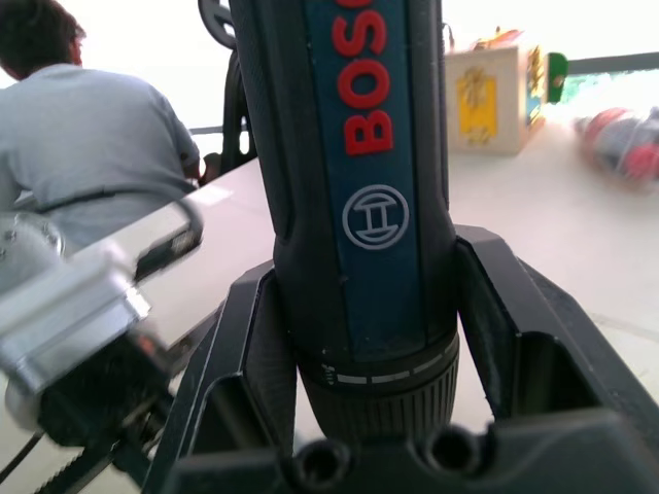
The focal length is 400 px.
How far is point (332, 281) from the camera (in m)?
0.072
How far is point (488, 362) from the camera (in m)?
0.067
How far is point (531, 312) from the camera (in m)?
0.060
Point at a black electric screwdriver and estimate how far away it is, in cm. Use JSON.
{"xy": [344, 74], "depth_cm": 6.0}
